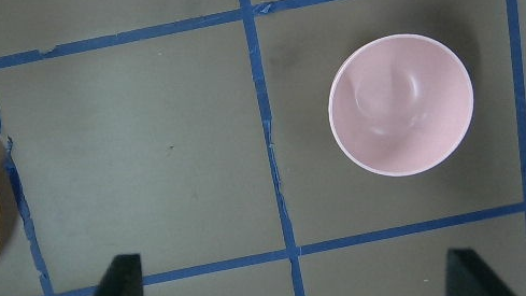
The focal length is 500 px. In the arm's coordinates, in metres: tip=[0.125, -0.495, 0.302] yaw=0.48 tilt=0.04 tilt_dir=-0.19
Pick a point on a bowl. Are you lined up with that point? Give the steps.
Bowl: at (400, 102)
Going straight down, the gripper lands at: (260, 104)
Error right in the image ≈ 0.129 m
Error up in the image ≈ -0.002 m
Image right, in the arm's axes = (cos(yaw), sin(yaw)) = (cos(0.48), sin(0.48)) = (0.887, 0.462)
Image up, in the arm's axes = (-sin(yaw), cos(yaw)) = (-0.462, 0.887)
Move = error right × image right + error up × image up = 0.129 × (0.887, 0.462) + (-0.002) × (-0.462, 0.887) = (0.115, 0.058) m
Goal = tip + move = (0.125, -0.495) + (0.115, 0.058) = (0.240, -0.437) m
Distance to move = √(0.115² + 0.058²) = 0.129 m
Lined up (within 0.02 m)? 0.129 ≥ 0.02, so no
